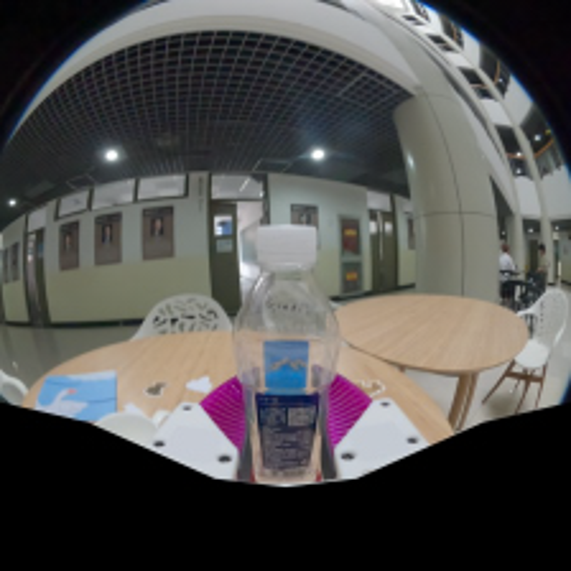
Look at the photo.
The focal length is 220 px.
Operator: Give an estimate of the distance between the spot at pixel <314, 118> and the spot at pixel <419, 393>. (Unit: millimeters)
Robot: roughly 2618 millimeters
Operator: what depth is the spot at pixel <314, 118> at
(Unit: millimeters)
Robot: It's about 1949 millimeters away.
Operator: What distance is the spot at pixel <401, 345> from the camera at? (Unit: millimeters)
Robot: The depth is 530 millimeters.
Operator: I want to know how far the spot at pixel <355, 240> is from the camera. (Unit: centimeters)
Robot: About 477.1 centimeters.
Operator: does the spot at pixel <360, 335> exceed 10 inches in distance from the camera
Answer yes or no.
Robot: Yes.
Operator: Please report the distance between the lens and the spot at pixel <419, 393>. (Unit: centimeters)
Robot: 31.2 centimeters from the camera.
